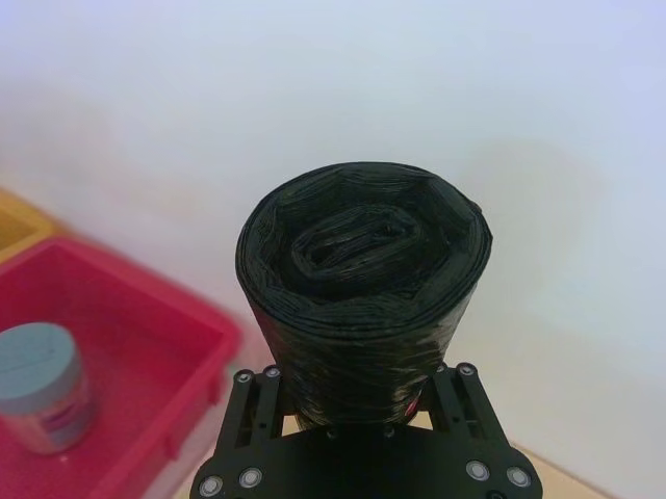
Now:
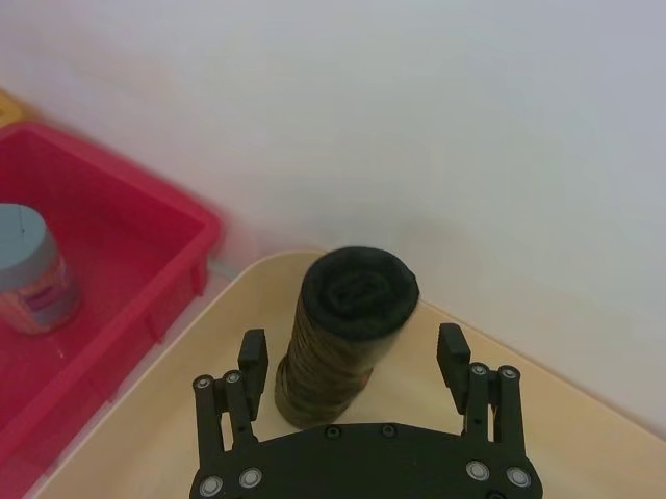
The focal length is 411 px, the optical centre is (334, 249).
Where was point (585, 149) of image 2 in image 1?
[590, 279]
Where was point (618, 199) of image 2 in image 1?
[627, 322]
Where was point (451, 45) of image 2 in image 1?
[461, 191]
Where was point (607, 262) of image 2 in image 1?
[624, 379]
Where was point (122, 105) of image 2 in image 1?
[150, 224]
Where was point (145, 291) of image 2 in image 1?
[167, 409]
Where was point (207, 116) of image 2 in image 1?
[231, 236]
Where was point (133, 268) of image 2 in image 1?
[150, 378]
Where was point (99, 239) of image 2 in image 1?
[117, 348]
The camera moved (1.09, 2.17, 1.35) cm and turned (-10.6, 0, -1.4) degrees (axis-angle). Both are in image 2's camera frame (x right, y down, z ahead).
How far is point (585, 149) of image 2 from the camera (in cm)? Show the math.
Match in image 1: (590, 279)
Lens distortion: small
Corrected for the turn = (590, 279) rotated by (10.6, 0, 1.4) degrees = (591, 209)
Disparity in y = 209 − 149 = 60 px
Pixels from centre = 209 − 249 = -40 px
Depth = (focal length × move down − pixels from centre × move ahead) / disparity = (411 × 2.17 − (-40) × 1.35) / 60 = (891.87 − (-54)) / 60 = 945.87 / 60 = 15.8 cm
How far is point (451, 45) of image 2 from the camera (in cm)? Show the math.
Match in image 1: (461, 191)
Lens distortion: small
Corrected for the turn = (461, 191) rotated by (10.6, 0, 1.4) degrees = (469, 114)
Disparity in y = 114 − 45 = 69 px
Pixels from centre = 114 − 249 = -135 px
Depth = (focal length × move down − pixels from centre × move ahead) / disparity = (411 × 2.17 − (-135) × 1.35) / 69 = (891.87 − (-182.25)) / 69 = 1074.12 / 69 = 15.6 cm
